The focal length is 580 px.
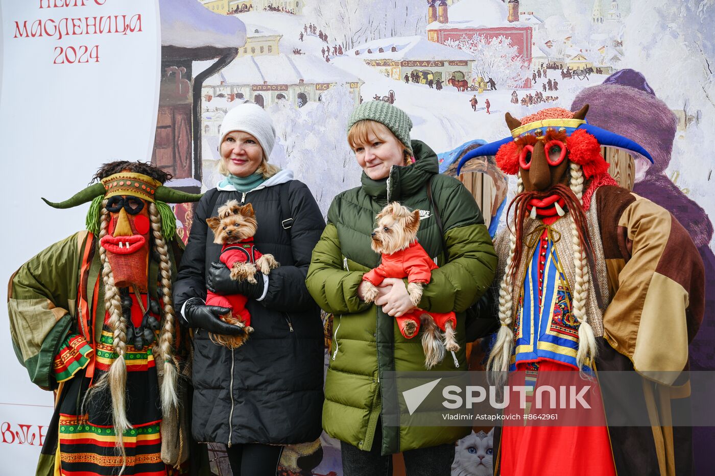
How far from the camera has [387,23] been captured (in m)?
3.48

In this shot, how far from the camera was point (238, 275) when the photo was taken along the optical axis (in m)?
2.48

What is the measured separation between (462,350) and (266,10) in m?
2.51

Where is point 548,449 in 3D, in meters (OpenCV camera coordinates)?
(0.73, 0.80, 2.22)

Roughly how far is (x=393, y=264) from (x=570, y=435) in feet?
3.01

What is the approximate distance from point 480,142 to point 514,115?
23 centimetres

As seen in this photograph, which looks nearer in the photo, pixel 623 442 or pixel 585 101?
pixel 623 442

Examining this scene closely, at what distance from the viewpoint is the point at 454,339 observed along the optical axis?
2.36m

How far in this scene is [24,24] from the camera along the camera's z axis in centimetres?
395

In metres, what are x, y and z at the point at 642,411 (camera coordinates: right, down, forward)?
(1.05, 0.64, 2.16)

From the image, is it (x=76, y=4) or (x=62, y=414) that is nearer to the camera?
(x=62, y=414)

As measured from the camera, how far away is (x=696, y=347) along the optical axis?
9.98 feet

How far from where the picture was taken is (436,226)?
7.90 feet

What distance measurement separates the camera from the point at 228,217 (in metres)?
2.56

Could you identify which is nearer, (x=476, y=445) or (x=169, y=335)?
(x=169, y=335)

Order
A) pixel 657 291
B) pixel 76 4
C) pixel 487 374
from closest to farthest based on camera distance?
pixel 657 291, pixel 487 374, pixel 76 4

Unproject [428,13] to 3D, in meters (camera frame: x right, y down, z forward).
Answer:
(0.42, -1.31, 3.41)

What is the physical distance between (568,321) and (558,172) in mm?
583

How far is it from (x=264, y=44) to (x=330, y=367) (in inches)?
86.9

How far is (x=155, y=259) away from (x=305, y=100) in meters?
1.39

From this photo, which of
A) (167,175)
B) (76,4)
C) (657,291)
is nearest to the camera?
(657,291)

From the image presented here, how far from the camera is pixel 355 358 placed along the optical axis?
2373mm

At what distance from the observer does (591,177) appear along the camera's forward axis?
7.71 feet
